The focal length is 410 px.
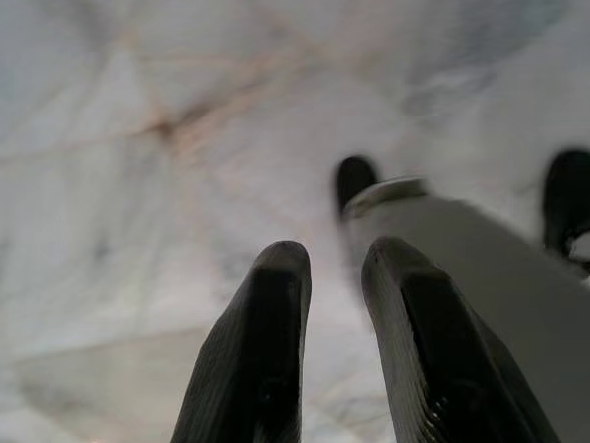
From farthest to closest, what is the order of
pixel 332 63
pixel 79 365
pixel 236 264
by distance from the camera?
pixel 79 365
pixel 236 264
pixel 332 63

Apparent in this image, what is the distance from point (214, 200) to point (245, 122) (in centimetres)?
13.0

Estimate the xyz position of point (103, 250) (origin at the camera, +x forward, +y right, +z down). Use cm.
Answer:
(68.9, -32.1, 4.9)

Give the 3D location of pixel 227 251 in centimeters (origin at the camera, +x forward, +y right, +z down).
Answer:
(65.5, -10.8, 4.9)

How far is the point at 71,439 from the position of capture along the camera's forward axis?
83.8cm

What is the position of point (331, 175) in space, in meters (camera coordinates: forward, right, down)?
(0.625, 0.056, -0.070)

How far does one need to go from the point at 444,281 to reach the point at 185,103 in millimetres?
612

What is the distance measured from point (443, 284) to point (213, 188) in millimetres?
592

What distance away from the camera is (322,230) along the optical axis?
2.093 feet

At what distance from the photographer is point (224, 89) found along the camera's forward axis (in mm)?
614

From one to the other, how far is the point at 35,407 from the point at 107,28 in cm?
74.6

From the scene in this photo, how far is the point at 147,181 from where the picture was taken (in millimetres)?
648

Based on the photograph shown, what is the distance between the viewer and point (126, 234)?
67.1cm

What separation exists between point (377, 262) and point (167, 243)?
616mm

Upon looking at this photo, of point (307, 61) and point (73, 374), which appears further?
point (73, 374)

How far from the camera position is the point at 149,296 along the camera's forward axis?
0.69m

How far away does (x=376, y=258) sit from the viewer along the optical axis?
9.2 cm

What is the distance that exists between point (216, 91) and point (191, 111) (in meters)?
0.05

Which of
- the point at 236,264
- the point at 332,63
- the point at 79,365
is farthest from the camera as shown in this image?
the point at 79,365

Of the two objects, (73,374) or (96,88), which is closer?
(96,88)

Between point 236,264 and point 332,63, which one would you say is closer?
point 332,63

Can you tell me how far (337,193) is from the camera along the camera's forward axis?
0.62 meters

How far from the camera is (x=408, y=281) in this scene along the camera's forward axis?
72mm
